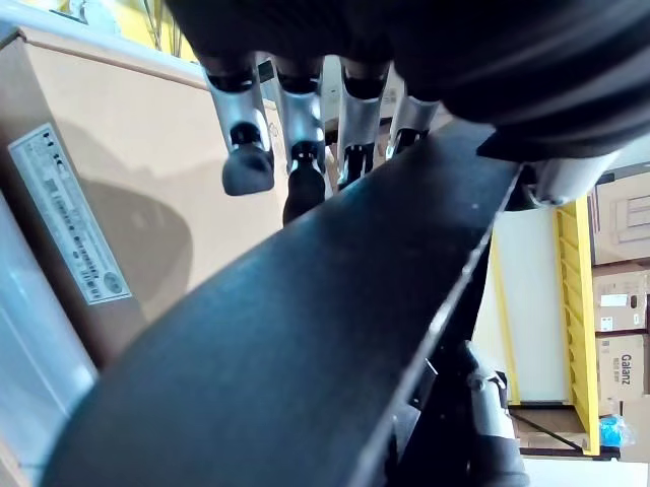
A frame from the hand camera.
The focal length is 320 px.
How far is the point at (587,27) from where the picture was taken? 1.7 in
Depth-wise, which is further back, the point at (371,386) or the point at (40,131)? the point at (40,131)
Next: depth of the point at (52,95) minus depth of the point at (261,124). 2.7 in
Guess how far the point at (72,230) is from the lens. 7.8 in
How far from the camera would you say the point at (462,128) is? 4.1 in
How far apart, point to point, are the point at (261,124) and the point at (371,386)? 4.0 in
